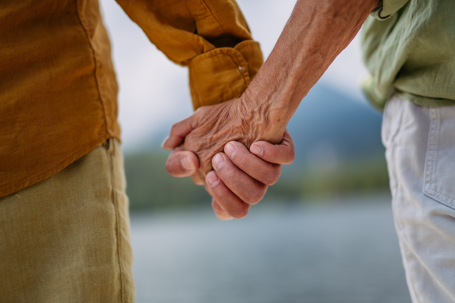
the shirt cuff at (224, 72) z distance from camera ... 43.3 centimeters.
